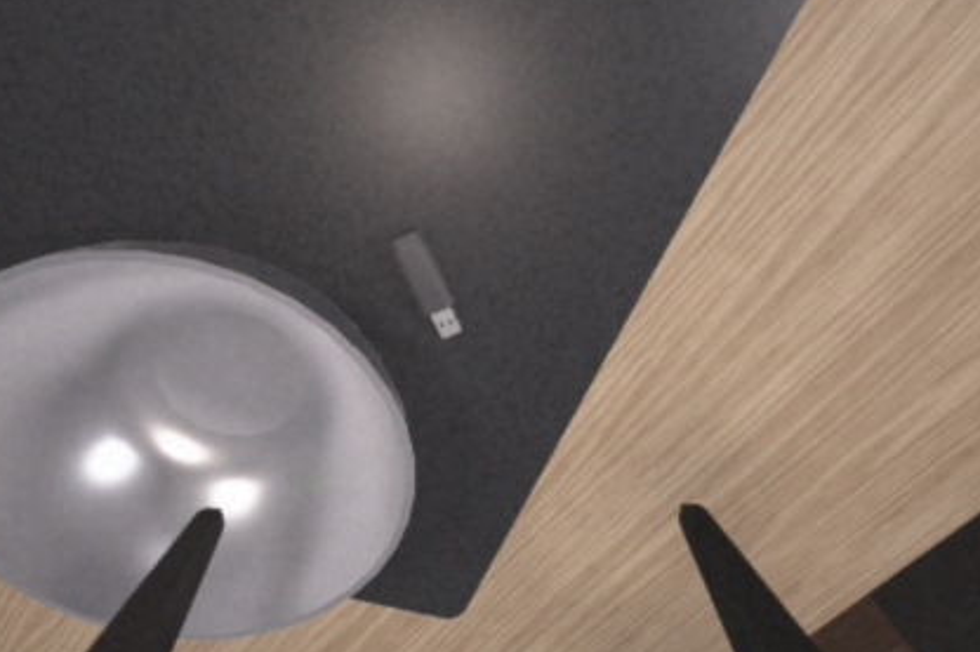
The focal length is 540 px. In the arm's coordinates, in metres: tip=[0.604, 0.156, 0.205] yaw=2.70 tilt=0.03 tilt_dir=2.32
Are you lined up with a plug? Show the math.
Plug: pixel (425, 278)
Going straight down, the gripper lands at: (444, 270)
Error right in the image ≈ -0.007 m
Error up in the image ≈ 0.001 m
Image right, in the arm's axes = (cos(yaw), sin(yaw)) = (cos(2.70), sin(2.70)) = (-0.904, 0.427)
Image up, in the arm's axes = (-sin(yaw), cos(yaw)) = (-0.427, -0.904)
Move = error right · image right + error up · image up = -0.007 · (-0.904, 0.427) + 0.001 · (-0.427, -0.904) = (0.006, -0.004) m
New position = tip + move = (0.604, 0.156) + (0.006, -0.004) = (0.610, 0.152) m
Length of the move = √(0.006² + (-0.004)²) = 0.007 m
Lined up (within 0.02 m)? 0.007 < 0.02, so yes
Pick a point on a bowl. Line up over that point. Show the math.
Bowl: pixel (159, 429)
Going straight down, the gripper lands at: (444, 270)
Error right in the image ≈ -0.120 m
Error up in the image ≈ -0.068 m
Image right, in the arm's axes = (cos(yaw), sin(yaw)) = (cos(2.70), sin(2.70)) = (-0.904, 0.427)
Image up, in the arm's axes = (-sin(yaw), cos(yaw)) = (-0.427, -0.904)
Move = error right · image right + error up · image up = -0.120 · (-0.904, 0.427) + (-0.068) · (-0.427, -0.904) = (0.138, 0.010) m
New position = tip + move = (0.604, 0.156) + (0.138, 0.010) = (0.742, 0.166) m
Length of the move = √(0.138² + 0.010²) = 0.138 m
Already lined up (within 0.02 m)? 0.138 ≥ 0.02, so no
